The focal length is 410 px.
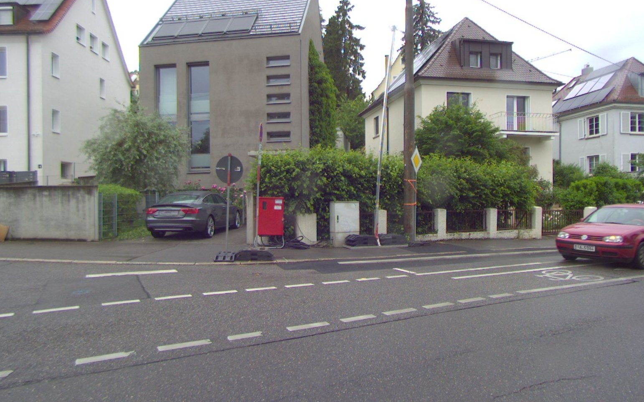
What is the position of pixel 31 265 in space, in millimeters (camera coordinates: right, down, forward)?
(-5425, 1158, 7531)

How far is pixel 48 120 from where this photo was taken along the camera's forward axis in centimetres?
2205

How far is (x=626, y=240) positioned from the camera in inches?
374

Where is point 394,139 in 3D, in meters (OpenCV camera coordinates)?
(4.77, -3.91, 27.45)

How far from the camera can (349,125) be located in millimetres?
39939

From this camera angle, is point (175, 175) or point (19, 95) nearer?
point (175, 175)

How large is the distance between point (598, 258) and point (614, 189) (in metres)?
11.5

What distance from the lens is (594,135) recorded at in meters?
33.0

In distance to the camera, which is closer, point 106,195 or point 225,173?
point 225,173

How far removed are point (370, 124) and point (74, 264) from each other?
26.4 metres

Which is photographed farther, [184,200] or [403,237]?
[403,237]

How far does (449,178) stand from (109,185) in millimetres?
10881

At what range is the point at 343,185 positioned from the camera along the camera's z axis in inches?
469

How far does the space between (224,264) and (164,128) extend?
28.0ft

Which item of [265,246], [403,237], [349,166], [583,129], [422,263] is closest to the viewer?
[422,263]

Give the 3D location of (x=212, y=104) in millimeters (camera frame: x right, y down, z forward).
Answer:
(-5052, -4302, 18790)

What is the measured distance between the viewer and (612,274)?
8.24 meters

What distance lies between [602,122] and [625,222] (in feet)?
89.2

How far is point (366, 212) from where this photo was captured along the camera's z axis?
514 inches

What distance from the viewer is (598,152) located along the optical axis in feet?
107

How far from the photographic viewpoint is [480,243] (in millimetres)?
12362

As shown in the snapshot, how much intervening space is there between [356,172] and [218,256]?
512 cm

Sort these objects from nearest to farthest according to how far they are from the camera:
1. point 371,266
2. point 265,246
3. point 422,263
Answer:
1. point 371,266
2. point 422,263
3. point 265,246
